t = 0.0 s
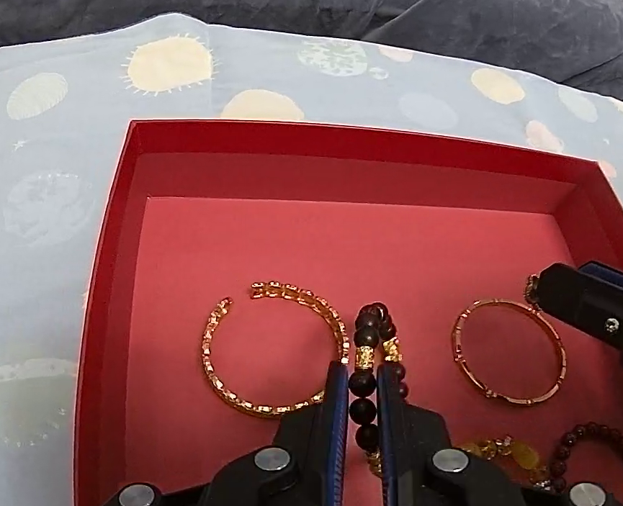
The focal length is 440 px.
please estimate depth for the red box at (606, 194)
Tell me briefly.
About 201 mm from the camera.

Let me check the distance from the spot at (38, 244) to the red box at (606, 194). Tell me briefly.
roughly 294 mm

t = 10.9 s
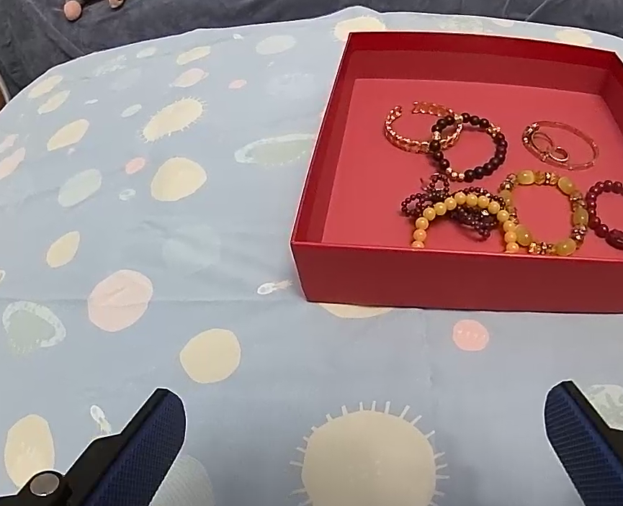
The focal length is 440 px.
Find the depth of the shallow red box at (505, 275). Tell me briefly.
195 mm, roughly.

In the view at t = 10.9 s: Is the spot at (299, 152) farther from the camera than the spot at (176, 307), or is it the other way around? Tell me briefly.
I think the spot at (299, 152).

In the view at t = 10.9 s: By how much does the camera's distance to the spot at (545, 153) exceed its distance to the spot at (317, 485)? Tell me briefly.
The gap is 108 mm.

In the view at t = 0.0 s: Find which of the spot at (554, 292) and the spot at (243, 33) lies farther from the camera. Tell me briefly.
That's the spot at (243, 33).

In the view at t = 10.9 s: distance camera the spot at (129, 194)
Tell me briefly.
Depth: 330 mm.

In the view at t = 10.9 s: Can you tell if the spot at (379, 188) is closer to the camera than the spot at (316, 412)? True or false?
False

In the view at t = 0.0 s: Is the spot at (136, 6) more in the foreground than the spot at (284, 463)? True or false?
False

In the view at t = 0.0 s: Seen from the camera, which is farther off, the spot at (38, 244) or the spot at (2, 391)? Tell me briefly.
The more distant is the spot at (38, 244).

